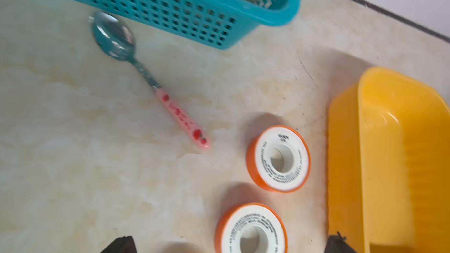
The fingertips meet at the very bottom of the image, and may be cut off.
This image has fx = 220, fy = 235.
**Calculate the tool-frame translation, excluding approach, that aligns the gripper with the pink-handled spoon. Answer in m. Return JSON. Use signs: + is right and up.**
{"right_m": -0.082, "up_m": 0.030}

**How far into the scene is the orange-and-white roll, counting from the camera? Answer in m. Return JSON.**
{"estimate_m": 0.228}

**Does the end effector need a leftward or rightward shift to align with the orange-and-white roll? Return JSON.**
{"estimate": "right"}

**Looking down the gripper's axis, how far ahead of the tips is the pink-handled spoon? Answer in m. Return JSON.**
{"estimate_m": 0.170}

